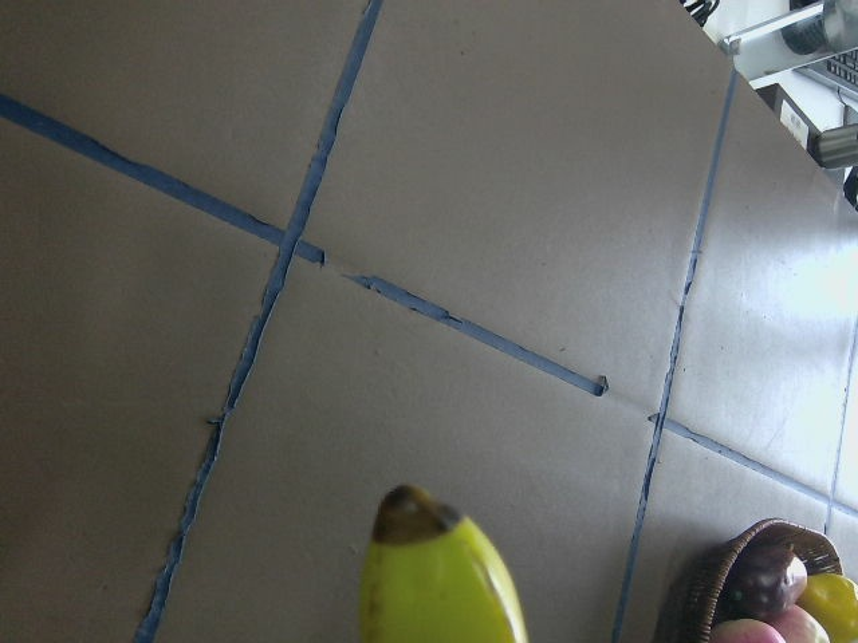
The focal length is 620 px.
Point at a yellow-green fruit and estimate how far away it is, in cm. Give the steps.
Position in the image: (436, 586)
Edges: (365, 564), (503, 564)
Size in the image = 503 - 365 = 138 px
Real size ≈ 3.0 cm
Depth = focal length · real size / size in the image = 620 · 3.0 / 138 = 13.5 cm
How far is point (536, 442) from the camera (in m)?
0.486
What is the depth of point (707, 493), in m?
0.627
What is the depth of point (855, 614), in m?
0.648
